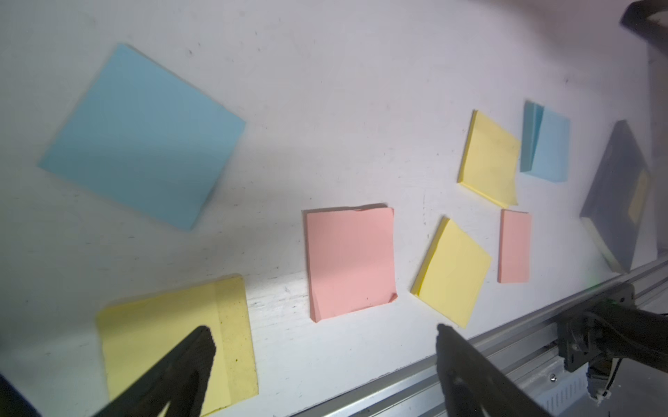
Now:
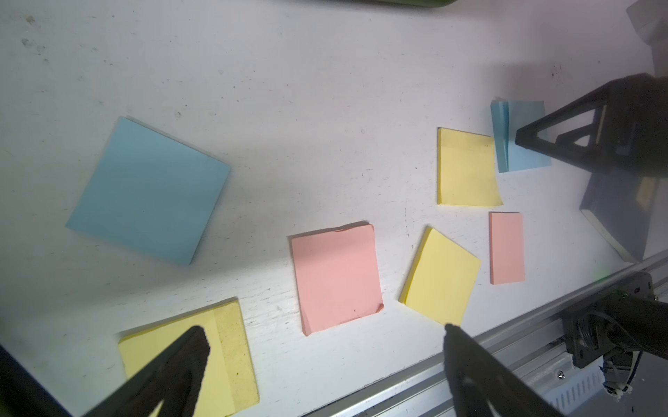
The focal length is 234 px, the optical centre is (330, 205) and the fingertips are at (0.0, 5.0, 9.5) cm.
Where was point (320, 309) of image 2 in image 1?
[331, 295]
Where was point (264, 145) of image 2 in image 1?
[284, 105]
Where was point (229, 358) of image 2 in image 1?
[228, 342]
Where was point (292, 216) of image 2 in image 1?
[309, 188]
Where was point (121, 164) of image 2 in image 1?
[115, 100]
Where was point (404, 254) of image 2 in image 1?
[419, 243]
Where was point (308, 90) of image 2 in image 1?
[335, 53]
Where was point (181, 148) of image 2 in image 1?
[189, 92]
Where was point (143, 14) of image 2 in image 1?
out of view
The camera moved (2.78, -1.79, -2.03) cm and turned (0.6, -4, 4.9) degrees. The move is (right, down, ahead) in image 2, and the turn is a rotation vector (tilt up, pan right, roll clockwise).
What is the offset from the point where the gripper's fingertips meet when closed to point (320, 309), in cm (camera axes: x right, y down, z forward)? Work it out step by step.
Match in image 1: (331, 295)
Lens distortion: small
Corrected for the turn = (331, 295) rotated by (-0.6, 4, -4.9) degrees = (355, 297)
Parallax in x = 355 - 320 = 35 px
Pixels from centre = 355 - 330 = 25 px
Depth = (focal length * move right - pixels from centre * move ahead) / parallax = (234 * 2.78 - 25 * (-2.03)) / 35 = (650.52 - (-50.75)) / 35 = 701.27 / 35 = 20.0 cm
Right of the camera ~ -0.9 cm
Down from the camera ~ 8.4 cm
From the fingertips = (right, down, depth) - fingertips = (-0.9, 8.4, 20.0) - (0.0, 5.0, 9.5) = (-0.9, 3.4, 10.5) cm
Between the fingers? no
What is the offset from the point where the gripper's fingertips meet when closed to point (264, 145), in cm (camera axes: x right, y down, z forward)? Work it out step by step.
Match in image 1: (284, 105)
Lens distortion: small
Corrected for the turn = (284, 105) rotated by (-0.6, 4, -4.9) degrees = (293, 113)
Parallax in y = 113 - 145 = -32 px
Pixels from centre = 113 - 205 = -92 px
Depth = (focal length * move down - pixels from centre * move ahead) / parallax = (234 * (-1.79) - (-92) * (-2.03)) / (-32) = (-418.86 - 186.76) / (-32) = -605.62 / (-32) = 18.9 cm
Right of the camera ~ -5.3 cm
Down from the camera ~ -4.5 cm
From the fingertips = (right, down, depth) - fingertips = (-5.3, -4.5, 18.9) - (0.0, 5.0, 9.5) = (-5.3, -9.5, 9.4) cm
Between the fingers? no
